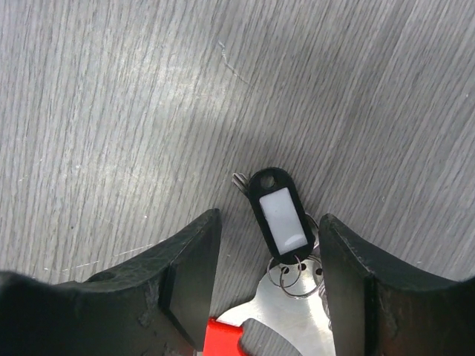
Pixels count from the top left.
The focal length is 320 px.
- What's the distance from my viewpoint to the black-tagged key at (x=282, y=215) in centimetres?
- about 15.0 centimeters
